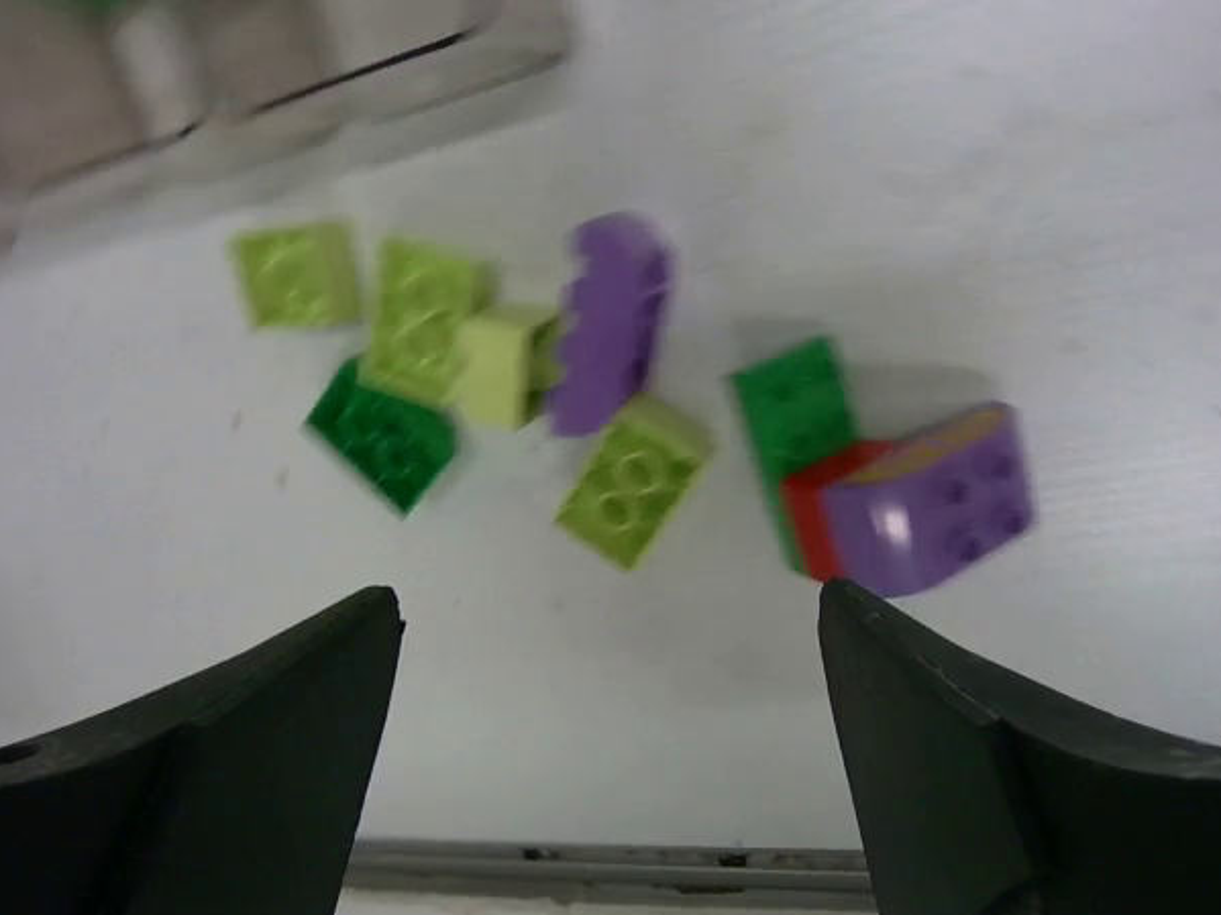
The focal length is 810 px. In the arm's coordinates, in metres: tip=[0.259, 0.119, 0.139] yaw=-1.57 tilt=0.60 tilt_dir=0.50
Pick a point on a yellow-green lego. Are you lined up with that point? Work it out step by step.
Yellow-green lego: pixel (653, 453)
Going straight down, the gripper lands at: (735, 431)
Gap right in the image ≈ -0.021 m
Gap up in the image ≈ -0.002 m
Image right, in the arm's axes = (cos(yaw), sin(yaw)) = (cos(-1.57), sin(-1.57)) = (0.001, -1.000)
Image up, in the arm's axes = (-sin(yaw), cos(yaw)) = (1.000, 0.001)
Move = gap right * image right + gap up * image up = -0.021 * (0.001, -1.000) + (-0.002) * (1.000, 0.001) = (-0.002, 0.021) m
New position = tip + move = (0.259, 0.119) + (-0.002, 0.021) = (0.257, 0.140) m
Distance to move = sqrt((-0.002)^2 + 0.021^2) = 0.021 m
Lined up (within 0.02 m)? 0.021 >= 0.02, so no
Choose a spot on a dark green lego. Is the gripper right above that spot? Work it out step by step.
Dark green lego: pixel (398, 443)
Going straight down, the gripper lands at: (735, 431)
Gap right in the image ≈ -0.108 m
Gap up in the image ≈ -0.005 m
Image right, in the arm's axes = (cos(yaw), sin(yaw)) = (cos(-1.57), sin(-1.57)) = (0.001, -1.000)
Image up, in the arm's axes = (-sin(yaw), cos(yaw)) = (1.000, 0.001)
Move = gap right * image right + gap up * image up = -0.108 * (0.001, -1.000) + (-0.005) * (1.000, 0.001) = (-0.005, 0.108) m
New position = tip + move = (0.259, 0.119) + (-0.005, 0.108) = (0.254, 0.227) m
Distance to move = sqrt((-0.005)^2 + 0.108^2) = 0.108 m
Lined up (within 0.02 m)? 0.108 >= 0.02, so no
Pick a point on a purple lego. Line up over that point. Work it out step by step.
Purple lego: pixel (620, 294)
Going straight down, the gripper lands at: (735, 431)
Gap right in the image ≈ -0.025 m
Gap up in the image ≈ 0.046 m
Image right, in the arm's axes = (cos(yaw), sin(yaw)) = (cos(-1.57), sin(-1.57)) = (0.001, -1.000)
Image up, in the arm's axes = (-sin(yaw), cos(yaw)) = (1.000, 0.001)
Move = gap right * image right + gap up * image up = -0.025 * (0.001, -1.000) + 0.046 * (1.000, 0.001) = (0.046, 0.025) m
New position = tip + move = (0.259, 0.119) + (0.046, 0.025) = (0.305, 0.144) m
Distance to move = sqrt(0.046^2 + 0.025^2) = 0.052 m
Lined up to begin with (within 0.02 m)? 0.052 >= 0.02, so no
